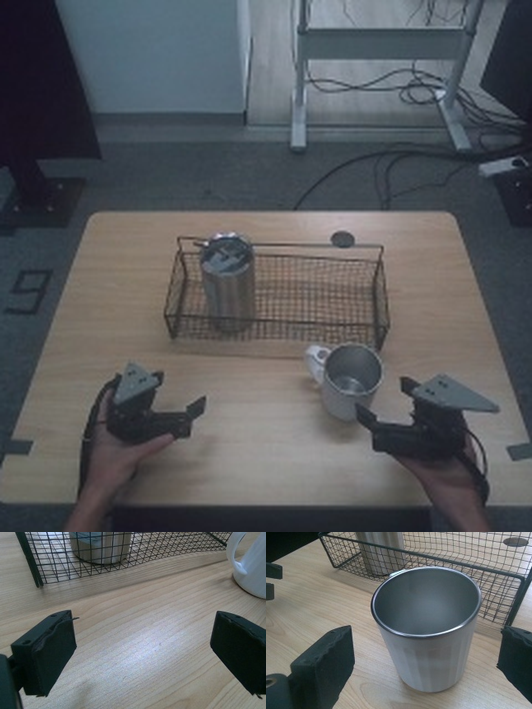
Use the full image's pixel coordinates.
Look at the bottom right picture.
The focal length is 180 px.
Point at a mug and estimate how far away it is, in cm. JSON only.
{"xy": [426, 628], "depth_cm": 21.7}
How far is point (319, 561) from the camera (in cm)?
45.2
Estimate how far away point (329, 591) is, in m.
0.349
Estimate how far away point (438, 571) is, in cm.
16.8
